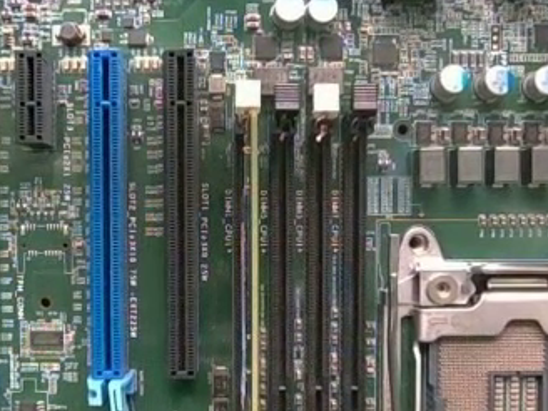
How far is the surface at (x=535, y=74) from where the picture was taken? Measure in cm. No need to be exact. 19
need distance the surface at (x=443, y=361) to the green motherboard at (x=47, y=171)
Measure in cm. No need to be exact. 13
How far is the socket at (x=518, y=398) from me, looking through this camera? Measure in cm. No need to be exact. 19
